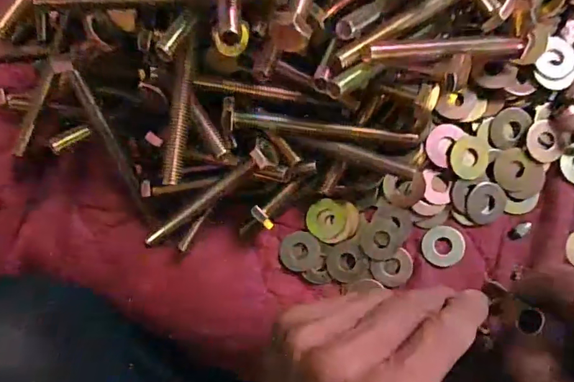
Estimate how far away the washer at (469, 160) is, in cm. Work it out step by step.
Endpoints: (469, 135), (469, 180)
Actual span ≈ 2.7 cm
Apparent span = 180 - 135 = 45 px
Focal length ≈ 440 px
Distance from the camera = focal length × actual span / apparent span = 440 × 2.7 / 45 = 26.4 cm
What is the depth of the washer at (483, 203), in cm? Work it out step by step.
Endpoints: (483, 181), (483, 225)
Actual span ≈ 2.6 cm
Apparent span = 225 - 181 = 44 px
Distance from the camera = focal length × actual span / apparent span = 440 × 2.6 / 44 = 26.0 cm
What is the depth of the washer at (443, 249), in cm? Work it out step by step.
Endpoints: (420, 246), (466, 246)
Actual span ≈ 2.7 cm
Apparent span = 466 - 420 = 46 px
Distance from the camera = focal length × actual span / apparent span = 440 × 2.7 / 46 = 25.8 cm
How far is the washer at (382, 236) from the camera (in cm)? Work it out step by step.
Endpoints: (359, 239), (404, 239)
Actual span ≈ 2.7 cm
Apparent span = 404 - 359 = 45 px
Distance from the camera = focal length × actual span / apparent span = 440 × 2.7 / 45 = 26.4 cm
